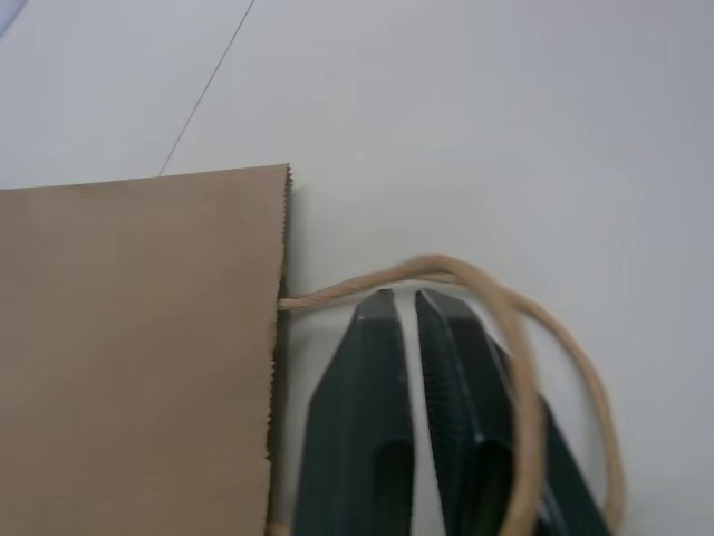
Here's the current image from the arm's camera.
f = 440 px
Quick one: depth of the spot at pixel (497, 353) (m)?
Approximately 0.07 m
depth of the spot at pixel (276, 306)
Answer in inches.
Approximately 5 in
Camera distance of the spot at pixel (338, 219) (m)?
Approximately 0.15 m
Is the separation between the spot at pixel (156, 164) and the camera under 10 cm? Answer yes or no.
No
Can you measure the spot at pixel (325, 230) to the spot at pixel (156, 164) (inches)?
Approximately 5 in
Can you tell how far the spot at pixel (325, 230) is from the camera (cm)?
Approximately 15 cm
